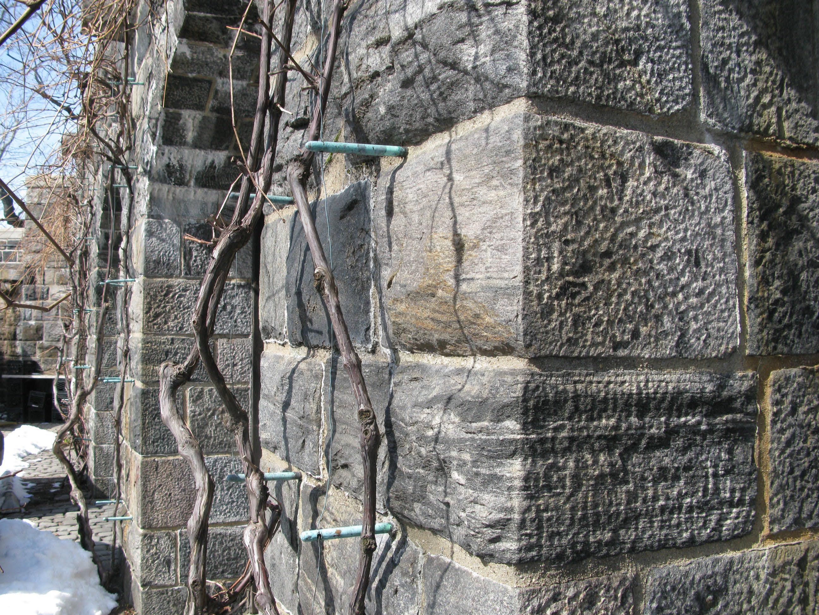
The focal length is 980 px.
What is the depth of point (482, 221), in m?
1.352
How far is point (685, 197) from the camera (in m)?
1.397
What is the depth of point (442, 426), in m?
1.401
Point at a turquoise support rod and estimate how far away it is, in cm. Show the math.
Location: (356, 148)
Opposite edges: (305, 145), (406, 152)
Size in pixels = sqrt((406 - 305)^2 + (152 - 145)^2) = 101 px
Physical size ≈ 16.0 cm
Distance = focal length * physical size / size in pixels = 980 * 16.0 / 101 = 155.2 cm
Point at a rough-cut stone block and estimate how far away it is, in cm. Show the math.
Location: (571, 458)
Opposite edges: (397, 455), (751, 462)
Size in pixels = sqrt((751 - 397)^2 + (462 - 455)^2) = 354 px
Physical size ≈ 48.7 cm
Distance = focal length * physical size / size in pixels = 980 * 48.7 / 354 = 134.8 cm
